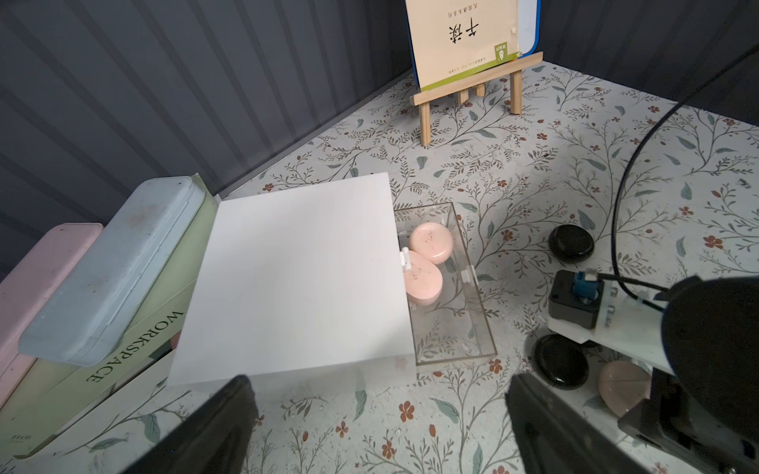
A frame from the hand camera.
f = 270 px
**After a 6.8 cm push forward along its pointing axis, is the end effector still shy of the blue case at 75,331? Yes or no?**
yes

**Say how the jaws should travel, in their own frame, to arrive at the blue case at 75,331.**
left by 26 cm, down by 9 cm and forward by 11 cm

